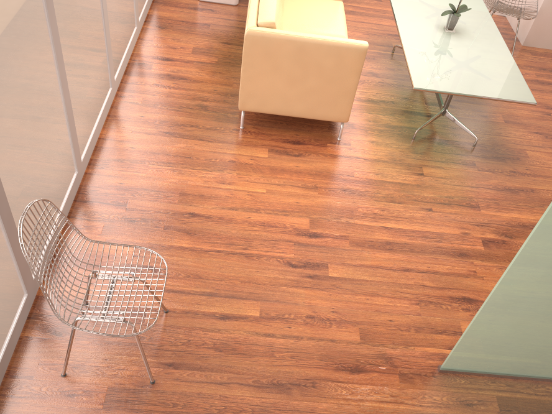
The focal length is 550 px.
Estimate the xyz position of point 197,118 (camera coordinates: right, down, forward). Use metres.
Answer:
(-0.62, -0.69, 4.44)

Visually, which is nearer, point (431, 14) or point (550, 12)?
point (431, 14)

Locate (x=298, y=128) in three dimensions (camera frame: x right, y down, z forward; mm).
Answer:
(178, -628, 4519)

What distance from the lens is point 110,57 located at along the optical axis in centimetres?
426

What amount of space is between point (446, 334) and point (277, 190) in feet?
4.97

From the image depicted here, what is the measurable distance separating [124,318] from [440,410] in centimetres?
169

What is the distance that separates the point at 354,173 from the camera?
4.18m

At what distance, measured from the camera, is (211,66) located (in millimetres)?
5042

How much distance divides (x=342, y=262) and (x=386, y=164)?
1.15 meters

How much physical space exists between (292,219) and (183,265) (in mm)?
835

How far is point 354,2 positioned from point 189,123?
9.97ft

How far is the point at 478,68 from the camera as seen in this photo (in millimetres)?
4428

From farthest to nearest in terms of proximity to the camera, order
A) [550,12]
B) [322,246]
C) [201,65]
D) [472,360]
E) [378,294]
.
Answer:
1. [550,12]
2. [201,65]
3. [322,246]
4. [378,294]
5. [472,360]

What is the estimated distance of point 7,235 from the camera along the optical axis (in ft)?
8.45

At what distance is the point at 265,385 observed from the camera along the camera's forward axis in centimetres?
278

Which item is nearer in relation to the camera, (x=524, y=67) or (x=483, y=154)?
(x=483, y=154)

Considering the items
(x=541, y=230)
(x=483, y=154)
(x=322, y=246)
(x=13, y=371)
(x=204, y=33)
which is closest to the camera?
(x=541, y=230)

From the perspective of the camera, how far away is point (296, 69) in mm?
4061

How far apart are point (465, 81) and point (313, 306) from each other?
2.19m

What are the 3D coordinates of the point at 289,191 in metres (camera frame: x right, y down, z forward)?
(0.10, -0.11, 3.94)

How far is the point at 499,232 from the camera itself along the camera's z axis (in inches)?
153

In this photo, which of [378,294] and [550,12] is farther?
[550,12]

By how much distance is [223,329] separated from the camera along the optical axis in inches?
119
